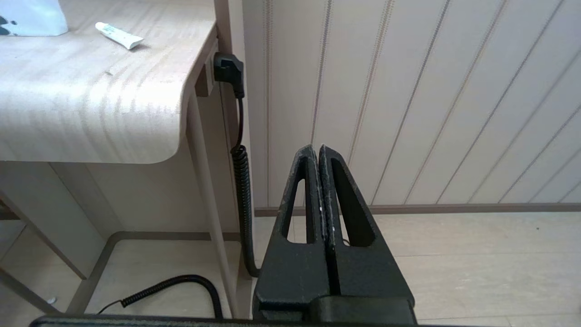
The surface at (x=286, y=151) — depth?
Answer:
0.861 m
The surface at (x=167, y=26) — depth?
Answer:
0.343 m
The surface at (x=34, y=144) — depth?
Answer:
0.249 m
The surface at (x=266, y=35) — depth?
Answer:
0.625 m
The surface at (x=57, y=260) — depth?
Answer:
0.954 m
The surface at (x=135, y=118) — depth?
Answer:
0.234 m
